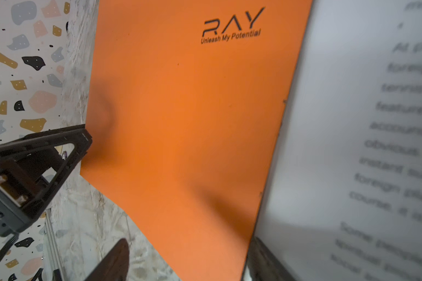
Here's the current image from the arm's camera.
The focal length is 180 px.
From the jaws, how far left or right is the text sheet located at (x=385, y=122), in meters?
0.070 meters right.

